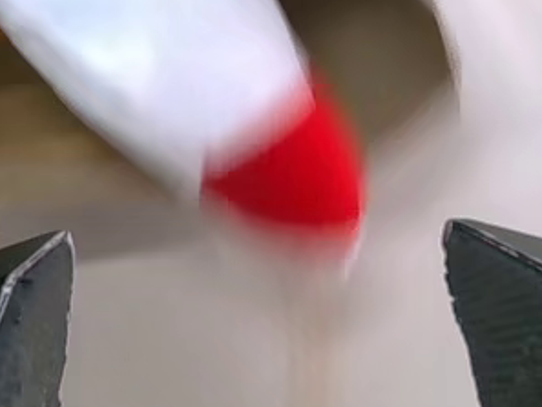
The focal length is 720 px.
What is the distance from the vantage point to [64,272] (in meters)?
0.102

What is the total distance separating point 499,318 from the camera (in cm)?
9.1

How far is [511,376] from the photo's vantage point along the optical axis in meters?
0.087

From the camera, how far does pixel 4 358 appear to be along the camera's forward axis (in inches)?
2.72

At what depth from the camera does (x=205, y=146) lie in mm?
138
